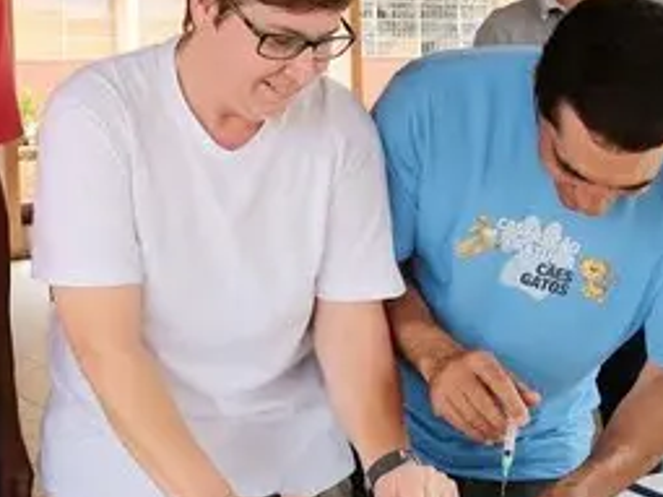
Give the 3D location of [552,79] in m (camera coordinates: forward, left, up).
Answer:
(1.34, -0.23, 0.17)

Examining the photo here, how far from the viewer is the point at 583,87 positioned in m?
1.29

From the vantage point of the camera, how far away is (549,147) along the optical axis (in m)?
1.45

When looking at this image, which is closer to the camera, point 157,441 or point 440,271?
point 157,441

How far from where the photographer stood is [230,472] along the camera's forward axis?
1392 millimetres

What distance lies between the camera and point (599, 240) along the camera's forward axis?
1522 millimetres

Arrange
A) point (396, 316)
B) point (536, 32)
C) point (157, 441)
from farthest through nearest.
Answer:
1. point (536, 32)
2. point (396, 316)
3. point (157, 441)

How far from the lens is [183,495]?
121 cm

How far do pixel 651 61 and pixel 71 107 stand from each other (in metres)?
0.56

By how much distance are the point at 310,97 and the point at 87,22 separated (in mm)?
15218

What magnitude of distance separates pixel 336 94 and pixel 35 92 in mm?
13397

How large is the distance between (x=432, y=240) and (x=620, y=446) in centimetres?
32

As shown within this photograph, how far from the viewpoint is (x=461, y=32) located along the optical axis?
1569cm

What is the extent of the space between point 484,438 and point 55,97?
23.2 inches

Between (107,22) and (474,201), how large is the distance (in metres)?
15.0

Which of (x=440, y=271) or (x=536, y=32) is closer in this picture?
(x=440, y=271)

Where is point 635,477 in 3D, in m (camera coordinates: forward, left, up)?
(1.50, -0.34, -0.26)

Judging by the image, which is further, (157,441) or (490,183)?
(490,183)

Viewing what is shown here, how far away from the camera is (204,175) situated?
1308mm

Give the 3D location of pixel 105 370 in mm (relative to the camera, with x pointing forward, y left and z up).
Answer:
(1229, 210, -113)

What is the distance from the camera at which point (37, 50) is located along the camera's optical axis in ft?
51.4

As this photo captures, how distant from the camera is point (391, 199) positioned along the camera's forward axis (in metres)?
1.57

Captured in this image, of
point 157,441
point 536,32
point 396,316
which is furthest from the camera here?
point 536,32
